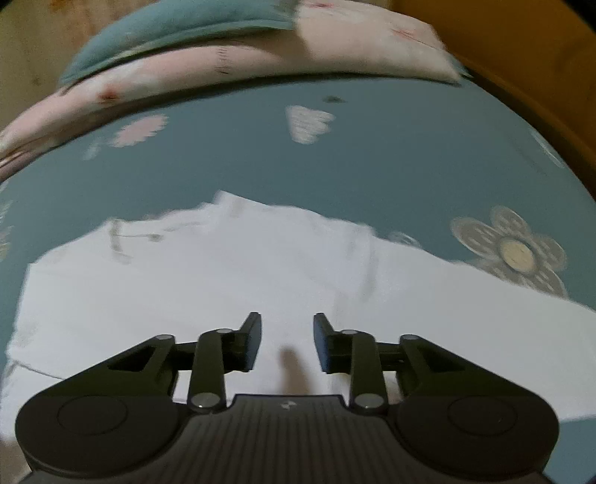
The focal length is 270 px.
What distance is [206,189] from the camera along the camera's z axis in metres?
0.343

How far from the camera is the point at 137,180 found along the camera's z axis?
1.276 ft

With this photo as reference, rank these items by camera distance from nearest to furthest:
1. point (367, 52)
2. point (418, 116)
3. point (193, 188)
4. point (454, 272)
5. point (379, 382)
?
1. point (379, 382)
2. point (454, 272)
3. point (193, 188)
4. point (418, 116)
5. point (367, 52)

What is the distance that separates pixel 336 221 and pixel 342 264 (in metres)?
0.051

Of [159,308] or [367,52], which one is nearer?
[159,308]

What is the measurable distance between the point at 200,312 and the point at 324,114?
381mm

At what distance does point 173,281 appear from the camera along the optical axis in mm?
259

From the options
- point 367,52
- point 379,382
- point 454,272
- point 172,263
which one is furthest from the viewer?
point 367,52

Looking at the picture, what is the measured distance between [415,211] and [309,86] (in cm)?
41.5

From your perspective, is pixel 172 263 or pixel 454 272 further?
pixel 172 263

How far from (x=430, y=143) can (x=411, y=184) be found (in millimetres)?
119

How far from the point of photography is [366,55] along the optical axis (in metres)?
0.504

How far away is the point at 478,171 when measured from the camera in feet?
1.029

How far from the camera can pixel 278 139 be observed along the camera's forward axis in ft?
1.291

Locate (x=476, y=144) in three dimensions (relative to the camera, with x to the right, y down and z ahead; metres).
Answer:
(0.312, -0.184, 0.354)

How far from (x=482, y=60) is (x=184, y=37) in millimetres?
788

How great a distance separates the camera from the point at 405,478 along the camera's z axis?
33mm

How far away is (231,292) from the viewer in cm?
24.3

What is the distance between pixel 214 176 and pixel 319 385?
0.291m

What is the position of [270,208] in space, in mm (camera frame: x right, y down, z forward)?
(-19, -51, 296)

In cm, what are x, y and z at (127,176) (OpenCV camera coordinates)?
(-27.4, -13.6, 40.5)

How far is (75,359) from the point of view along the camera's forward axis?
216 millimetres

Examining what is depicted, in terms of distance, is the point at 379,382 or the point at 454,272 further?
the point at 454,272
